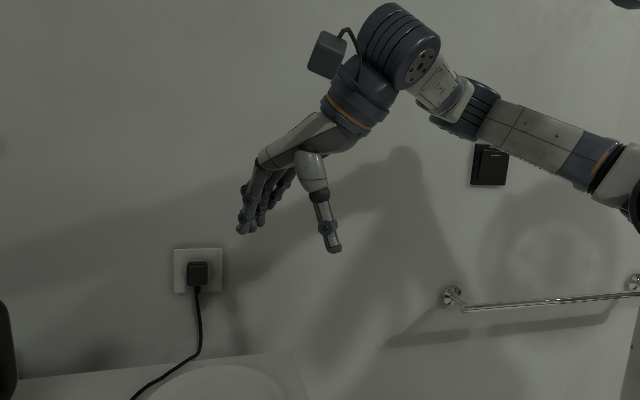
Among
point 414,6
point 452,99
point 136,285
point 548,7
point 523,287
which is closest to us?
point 452,99

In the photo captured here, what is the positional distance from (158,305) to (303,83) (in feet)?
1.56

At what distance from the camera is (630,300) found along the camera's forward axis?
100.5 centimetres

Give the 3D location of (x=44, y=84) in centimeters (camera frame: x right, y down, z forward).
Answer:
(-41.4, -17.3, 55.1)

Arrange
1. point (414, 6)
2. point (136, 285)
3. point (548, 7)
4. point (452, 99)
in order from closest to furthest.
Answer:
point (452, 99) < point (136, 285) < point (414, 6) < point (548, 7)

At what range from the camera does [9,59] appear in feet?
1.75

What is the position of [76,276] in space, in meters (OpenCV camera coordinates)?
(-0.406, 0.128, 0.612)

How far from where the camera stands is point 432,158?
75.5 cm

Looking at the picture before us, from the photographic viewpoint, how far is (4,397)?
1.442 ft

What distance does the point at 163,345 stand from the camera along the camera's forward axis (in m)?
0.67

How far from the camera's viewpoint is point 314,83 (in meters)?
0.66

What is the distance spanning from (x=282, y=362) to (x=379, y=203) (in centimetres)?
35.0

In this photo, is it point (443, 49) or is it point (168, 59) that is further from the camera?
point (443, 49)

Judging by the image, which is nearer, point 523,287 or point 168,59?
point 168,59

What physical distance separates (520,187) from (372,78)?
2.113ft

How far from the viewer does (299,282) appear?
28.55 inches

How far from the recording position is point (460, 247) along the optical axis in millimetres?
816

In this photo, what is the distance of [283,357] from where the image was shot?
66.8 cm

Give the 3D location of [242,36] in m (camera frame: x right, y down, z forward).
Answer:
(-0.130, -0.273, 0.614)

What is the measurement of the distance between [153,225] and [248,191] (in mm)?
305

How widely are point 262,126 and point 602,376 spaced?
115.9 cm

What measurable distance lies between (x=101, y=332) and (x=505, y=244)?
84.7cm

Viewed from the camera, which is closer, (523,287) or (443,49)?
(443,49)
